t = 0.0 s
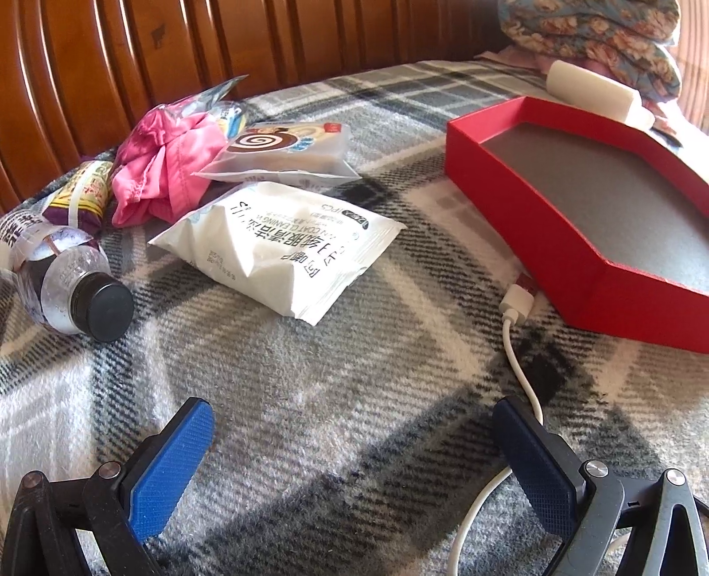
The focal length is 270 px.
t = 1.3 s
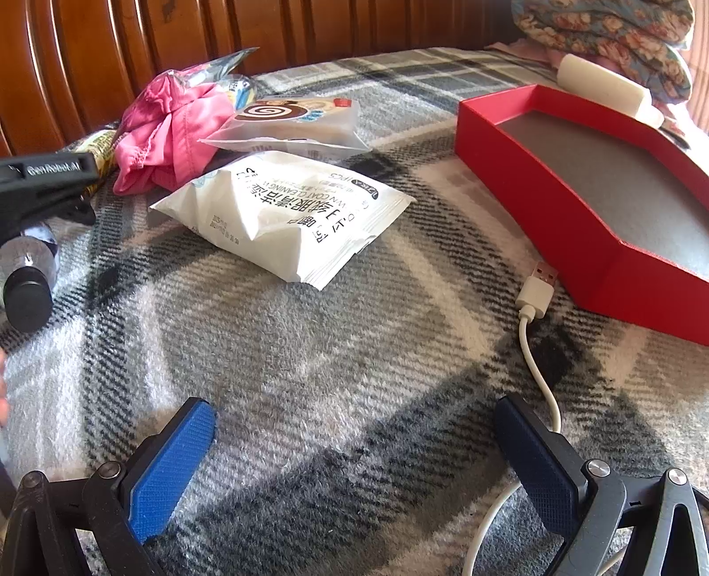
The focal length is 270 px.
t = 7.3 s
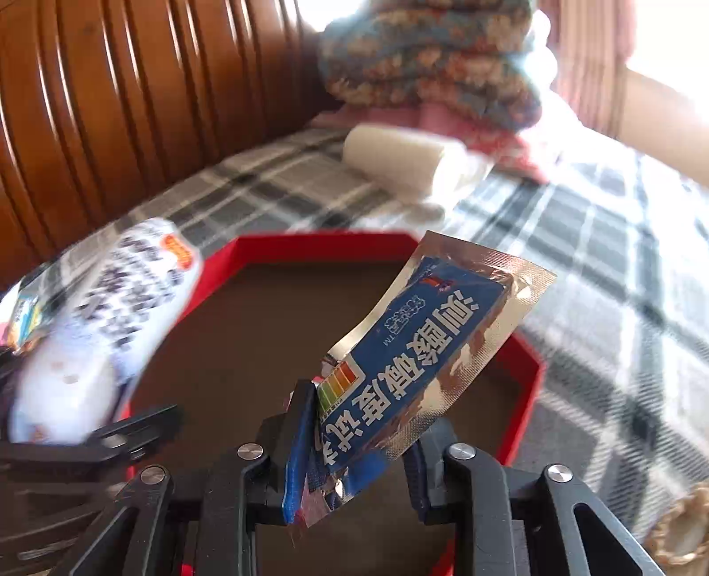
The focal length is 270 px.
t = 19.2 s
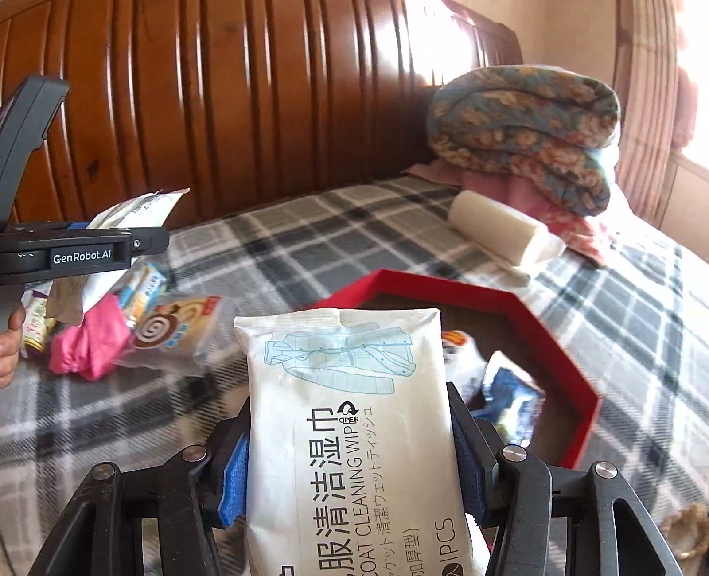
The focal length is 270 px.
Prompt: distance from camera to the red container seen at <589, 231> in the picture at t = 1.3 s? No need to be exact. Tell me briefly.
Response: Its depth is about 9 centimeters.

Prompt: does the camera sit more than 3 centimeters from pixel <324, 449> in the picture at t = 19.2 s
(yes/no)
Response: yes

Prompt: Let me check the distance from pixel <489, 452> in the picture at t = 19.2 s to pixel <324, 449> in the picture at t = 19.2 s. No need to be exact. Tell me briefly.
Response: Straight line: 5 centimeters.

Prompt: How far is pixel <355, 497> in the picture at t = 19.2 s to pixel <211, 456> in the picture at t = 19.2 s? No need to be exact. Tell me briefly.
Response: I'd say 4 centimeters.

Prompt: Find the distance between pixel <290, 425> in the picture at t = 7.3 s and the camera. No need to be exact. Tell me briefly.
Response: Roughly 8 centimeters from the viewpoint.

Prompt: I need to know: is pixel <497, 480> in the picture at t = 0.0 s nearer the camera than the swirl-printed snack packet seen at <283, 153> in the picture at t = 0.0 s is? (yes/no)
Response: yes

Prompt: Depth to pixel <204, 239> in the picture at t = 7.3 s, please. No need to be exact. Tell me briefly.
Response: Close to 27 centimeters.

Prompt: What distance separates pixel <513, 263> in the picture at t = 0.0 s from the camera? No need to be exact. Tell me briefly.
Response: 13 centimeters from the camera.

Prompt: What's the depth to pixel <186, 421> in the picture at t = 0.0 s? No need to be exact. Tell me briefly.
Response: It's roughly 7 centimeters from the lens.

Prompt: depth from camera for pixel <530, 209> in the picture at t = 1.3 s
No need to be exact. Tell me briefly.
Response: Roughly 12 centimeters.

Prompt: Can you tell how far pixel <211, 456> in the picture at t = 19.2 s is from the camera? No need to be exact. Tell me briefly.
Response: Looks like 7 centimeters.

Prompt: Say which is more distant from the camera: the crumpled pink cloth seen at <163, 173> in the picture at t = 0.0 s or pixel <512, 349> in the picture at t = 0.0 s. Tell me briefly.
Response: It's the crumpled pink cloth seen at <163, 173> in the picture at t = 0.0 s.

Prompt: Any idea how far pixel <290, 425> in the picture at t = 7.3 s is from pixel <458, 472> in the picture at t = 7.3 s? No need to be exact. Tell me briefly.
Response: About 5 centimeters apart.

